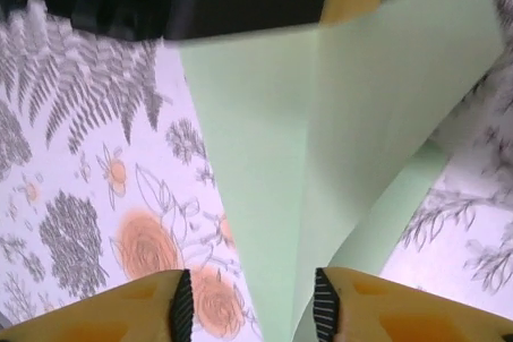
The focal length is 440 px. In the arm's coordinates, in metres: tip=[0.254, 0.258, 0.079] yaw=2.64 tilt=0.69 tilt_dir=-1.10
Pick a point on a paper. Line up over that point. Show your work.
Paper: at (315, 114)
Spot straight below the gripper: (361, 213)
Error right in the image ≈ -0.017 m
Error up in the image ≈ 0.033 m
Image right, in the arm's axes = (cos(yaw), sin(yaw)) = (cos(2.64), sin(2.64)) = (-0.877, 0.481)
Image up, in the arm's axes = (-sin(yaw), cos(yaw)) = (-0.481, -0.877)
Move = error right · image right + error up · image up = -0.017 · (-0.877, 0.481) + 0.033 · (-0.481, -0.877) = (-0.001, -0.037) m
Goal = tip + move = (0.254, 0.258) + (-0.001, -0.037) = (0.253, 0.221) m
Distance to move = √((-0.001)² + (-0.037)²) = 0.037 m
Lined up already (within 0.02 m)? 0.037 ≥ 0.02, so no
